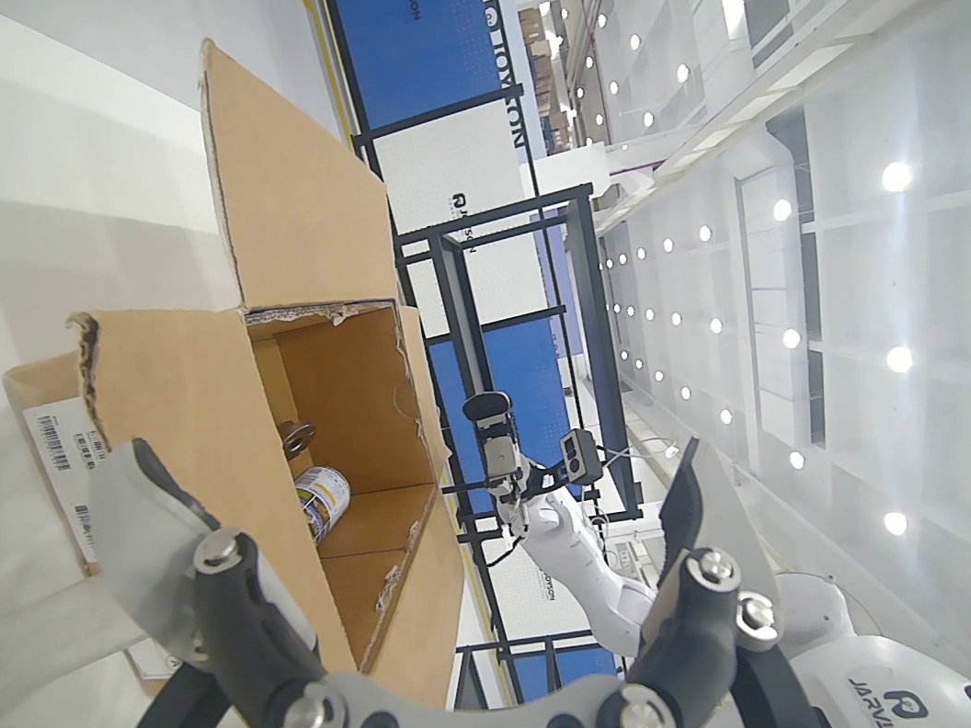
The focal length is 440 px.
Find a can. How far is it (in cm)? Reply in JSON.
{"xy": [323, 492], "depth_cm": 44.6}
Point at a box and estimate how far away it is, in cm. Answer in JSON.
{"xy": [319, 344], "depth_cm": 51.8}
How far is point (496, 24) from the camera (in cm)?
264.9
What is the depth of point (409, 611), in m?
0.358
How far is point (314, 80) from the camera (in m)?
2.460
